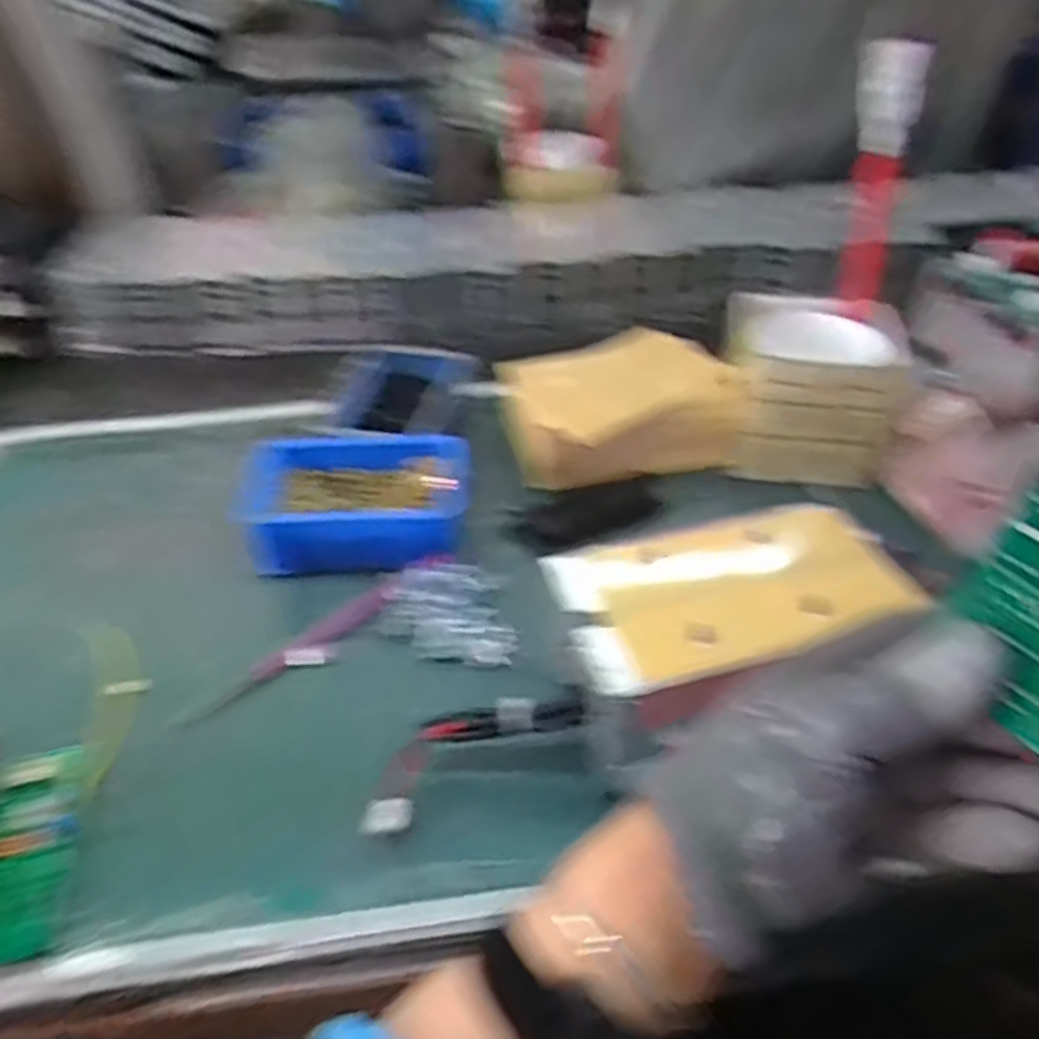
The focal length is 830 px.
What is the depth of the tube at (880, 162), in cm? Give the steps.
Endpoints: (904, 38), (847, 314)
Physical size ≈ 20.5 cm
Size in the image = sqrt((904 - 847)^2 + (314 - 38)^2) = 282 px
Depth = focal length * physical size / size in the image = 830 * 20.5 / 282 = 60.3 cm
